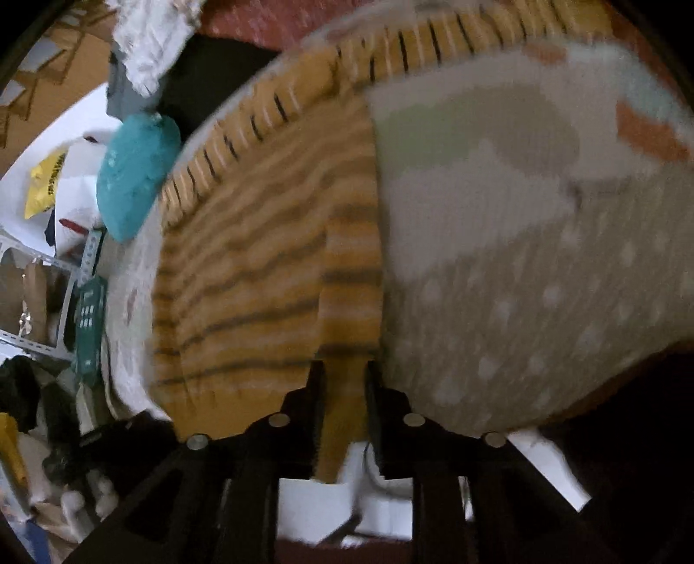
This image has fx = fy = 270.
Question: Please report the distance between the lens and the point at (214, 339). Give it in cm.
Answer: 24.9 cm

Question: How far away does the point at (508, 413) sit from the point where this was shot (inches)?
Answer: 4.4 in

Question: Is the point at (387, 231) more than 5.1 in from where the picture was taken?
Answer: yes

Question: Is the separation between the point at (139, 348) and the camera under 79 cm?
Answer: yes

